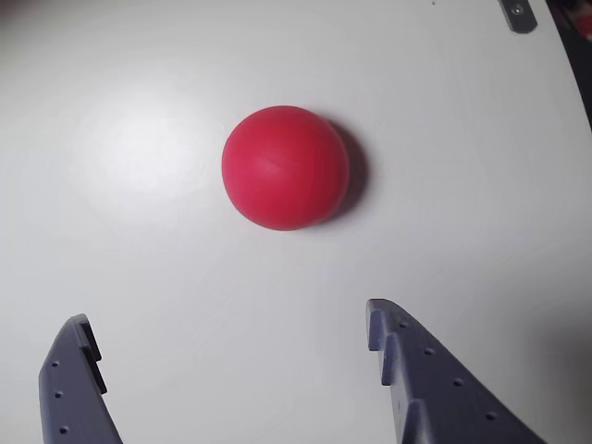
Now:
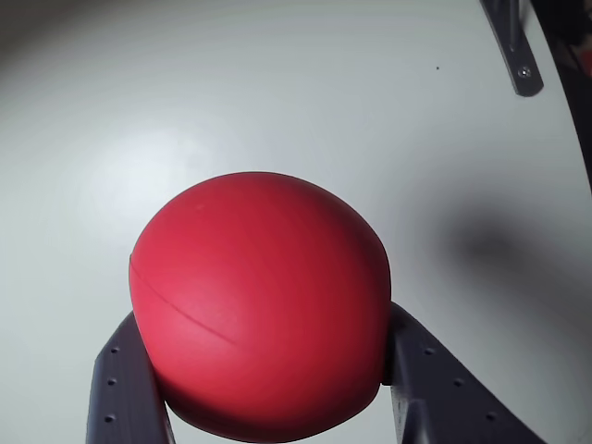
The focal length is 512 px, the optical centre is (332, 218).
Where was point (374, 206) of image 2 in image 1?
[374, 139]
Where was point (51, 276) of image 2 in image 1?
[49, 219]
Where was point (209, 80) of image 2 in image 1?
[213, 22]
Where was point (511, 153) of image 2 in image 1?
[509, 89]
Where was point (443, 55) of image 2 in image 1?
out of view
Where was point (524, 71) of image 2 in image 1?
[518, 9]
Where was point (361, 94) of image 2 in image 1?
[361, 33]
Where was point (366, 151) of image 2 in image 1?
[366, 85]
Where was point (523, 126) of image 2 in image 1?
[519, 65]
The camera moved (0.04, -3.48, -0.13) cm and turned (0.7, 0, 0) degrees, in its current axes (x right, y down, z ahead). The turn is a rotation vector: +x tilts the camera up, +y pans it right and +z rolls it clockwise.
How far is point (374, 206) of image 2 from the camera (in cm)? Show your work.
Same point in image 1: (374, 139)
Lens distortion: small
Corrected for the turn = (374, 139) rotated by (-0.7, 0, 0) degrees = (374, 145)
Parallax in y = 145 - 206 = -61 px
Pixels from centre = 145 - 218 = -73 px
Depth = (focal length · move down - pixels from centre · move ahead) / parallax = (512 · (-3.48) - (-73) · (-0.13)) / (-61) = (-1781.76 - 9.49) / (-61) = -1791.25 / (-61) = 29.4 cm
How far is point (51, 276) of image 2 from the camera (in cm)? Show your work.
Same point in image 1: (49, 219)
Lens distortion: too large to triangulate
Depth ≈ 29.1 cm
